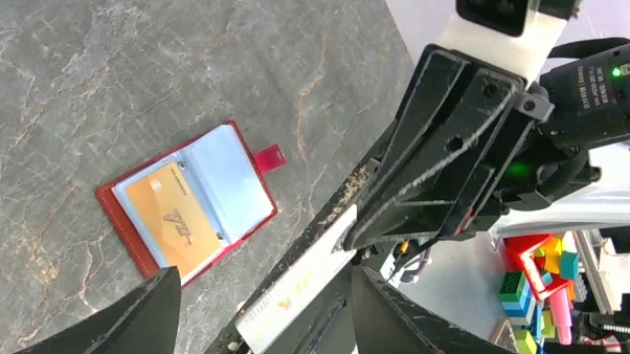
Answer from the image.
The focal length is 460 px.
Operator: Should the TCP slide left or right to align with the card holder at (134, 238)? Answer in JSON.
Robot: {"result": "left"}
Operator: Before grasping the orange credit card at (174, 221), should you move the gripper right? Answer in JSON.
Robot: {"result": false}
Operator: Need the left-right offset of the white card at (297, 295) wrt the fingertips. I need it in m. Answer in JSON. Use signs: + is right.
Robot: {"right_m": 0.016}
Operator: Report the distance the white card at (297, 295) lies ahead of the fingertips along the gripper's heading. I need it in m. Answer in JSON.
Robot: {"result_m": 0.042}
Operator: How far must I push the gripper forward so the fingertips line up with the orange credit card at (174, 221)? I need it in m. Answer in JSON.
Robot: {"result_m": 0.156}
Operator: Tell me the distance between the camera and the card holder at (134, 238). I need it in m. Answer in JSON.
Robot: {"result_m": 0.353}
